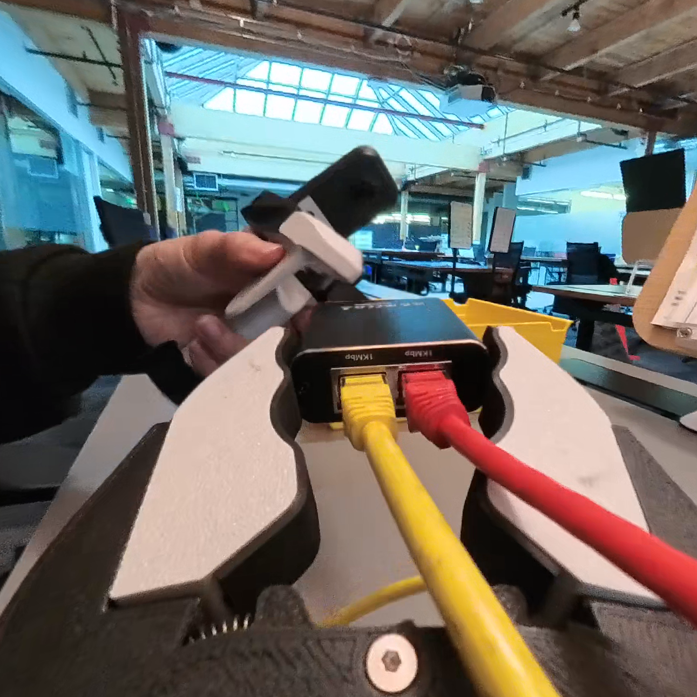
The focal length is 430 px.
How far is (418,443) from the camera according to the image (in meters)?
0.392

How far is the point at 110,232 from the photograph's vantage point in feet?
3.960

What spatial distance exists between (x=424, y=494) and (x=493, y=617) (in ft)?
0.089

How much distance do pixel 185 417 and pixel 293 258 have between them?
4.24 inches

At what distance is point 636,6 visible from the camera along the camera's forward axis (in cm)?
440.0

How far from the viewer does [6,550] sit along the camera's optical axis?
1.000 m

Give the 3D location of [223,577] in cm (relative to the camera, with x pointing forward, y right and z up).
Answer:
(6.4, -1.8, -3.3)

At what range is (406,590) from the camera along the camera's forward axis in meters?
0.219

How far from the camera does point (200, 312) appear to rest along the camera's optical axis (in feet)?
0.896

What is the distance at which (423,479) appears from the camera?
1.091ft

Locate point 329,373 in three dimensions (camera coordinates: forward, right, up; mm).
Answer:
(115, -4, -7)

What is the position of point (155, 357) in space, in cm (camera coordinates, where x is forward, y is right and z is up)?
(26.8, -11.1, -0.6)

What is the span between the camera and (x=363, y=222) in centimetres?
30.9

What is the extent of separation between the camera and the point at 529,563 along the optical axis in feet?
0.206

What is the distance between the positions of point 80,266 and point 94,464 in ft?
0.522
